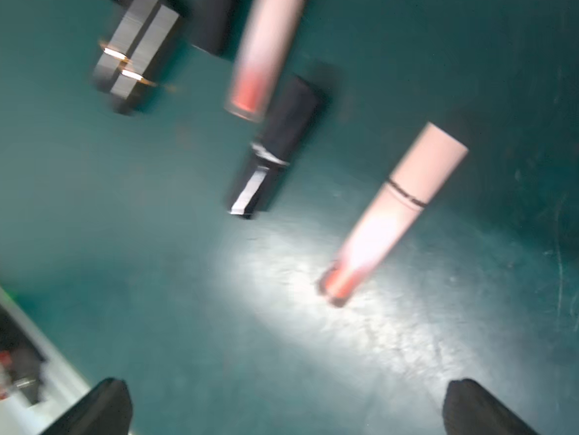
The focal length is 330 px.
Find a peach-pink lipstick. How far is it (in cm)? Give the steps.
Pixel: (392, 214)
Edge pixels: (327, 300), (449, 134)
Size in pixels = √((449 − 327)² + (300 − 134)²) = 206 px
Real size ≈ 9.6 cm
Depth = focal length × real size / size in pixels = 330 × 9.6 / 206 = 15.4 cm
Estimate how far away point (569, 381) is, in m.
0.13
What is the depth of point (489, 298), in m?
0.14
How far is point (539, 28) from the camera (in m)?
0.12
